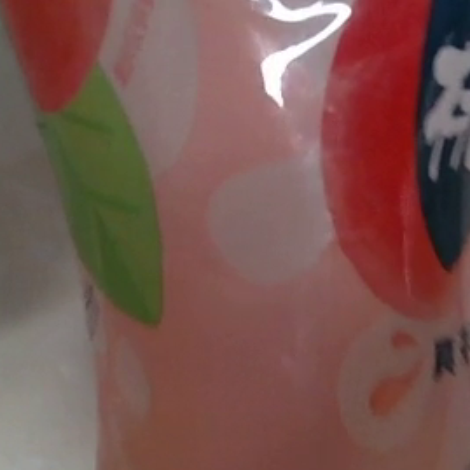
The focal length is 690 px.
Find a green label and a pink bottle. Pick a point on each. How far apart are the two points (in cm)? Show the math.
Green label: pixel (98, 159), depth ≈ 6.4 cm
Pink bottle: pixel (269, 44), depth ≈ 5.9 cm
Gap across the image ≈ 1.9 cm
Depth gap = 6.4 - 5.9 = 0.5 cm
Total distance = sqrt(gap across the image^2 + depth gap^2) = sqrt(1.9^2 + 0.5^2) = 2.0 cm
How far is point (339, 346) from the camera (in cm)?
7.0
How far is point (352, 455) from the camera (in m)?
0.07
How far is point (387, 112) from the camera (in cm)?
6.3
